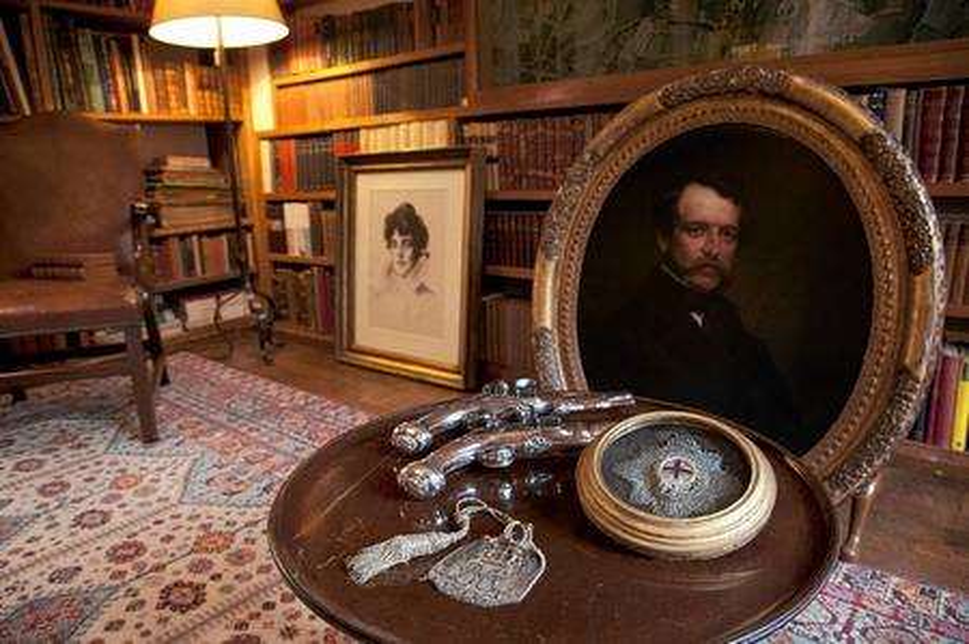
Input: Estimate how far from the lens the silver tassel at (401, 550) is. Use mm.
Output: 683mm or so.
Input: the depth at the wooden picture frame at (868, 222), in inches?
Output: The camera is 42.0in from the wooden picture frame at (868, 222).
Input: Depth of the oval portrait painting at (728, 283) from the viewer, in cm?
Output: I'd estimate 122.5cm.
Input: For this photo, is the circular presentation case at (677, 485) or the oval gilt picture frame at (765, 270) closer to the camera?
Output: The circular presentation case.
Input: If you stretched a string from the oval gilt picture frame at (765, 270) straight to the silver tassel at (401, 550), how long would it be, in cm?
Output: 76.0cm
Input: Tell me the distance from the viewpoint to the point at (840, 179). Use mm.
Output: 1094mm.
